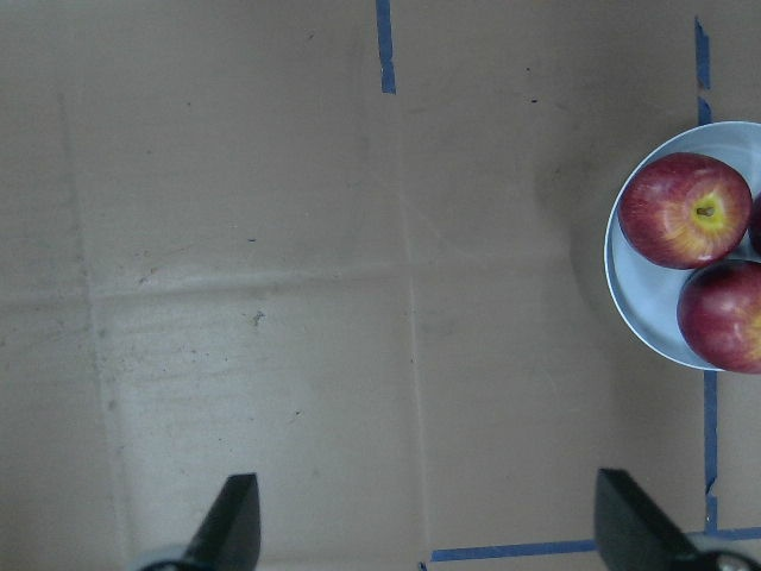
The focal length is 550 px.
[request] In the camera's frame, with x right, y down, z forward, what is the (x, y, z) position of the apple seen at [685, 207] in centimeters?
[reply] (19.2, -5.0, 35.1)
